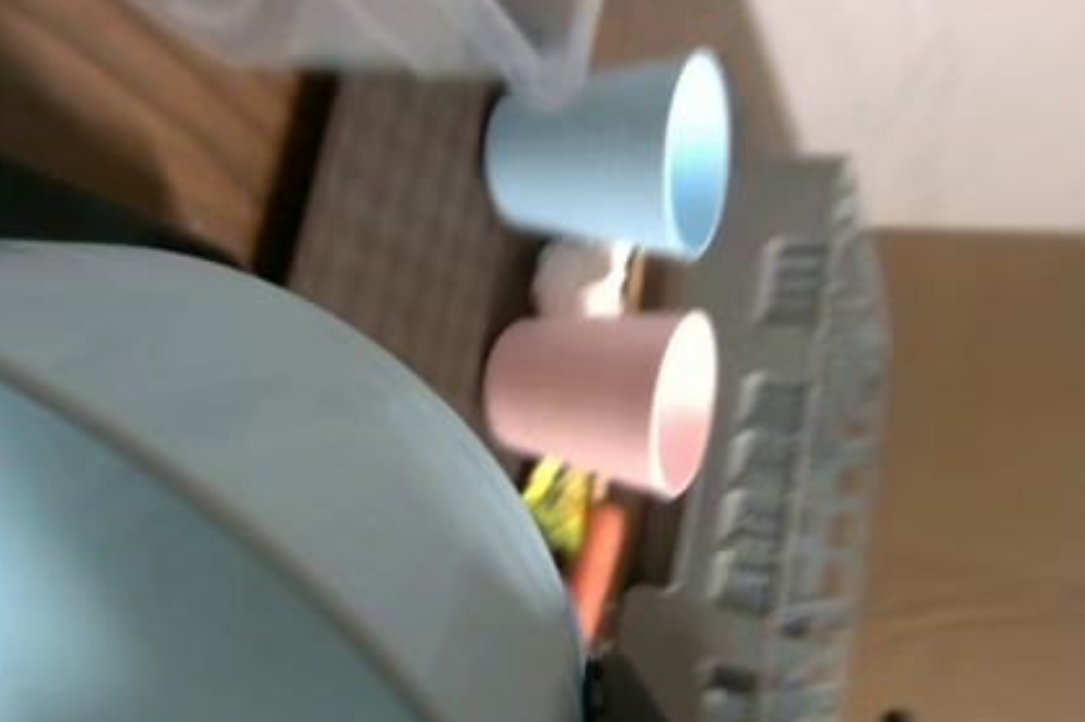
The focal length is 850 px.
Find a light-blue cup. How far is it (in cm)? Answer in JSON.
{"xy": [609, 164], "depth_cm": 30.8}
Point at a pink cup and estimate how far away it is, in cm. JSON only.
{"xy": [599, 386], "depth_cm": 32.8}
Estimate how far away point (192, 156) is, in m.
0.223
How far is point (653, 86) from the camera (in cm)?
30.1
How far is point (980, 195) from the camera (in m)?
0.952
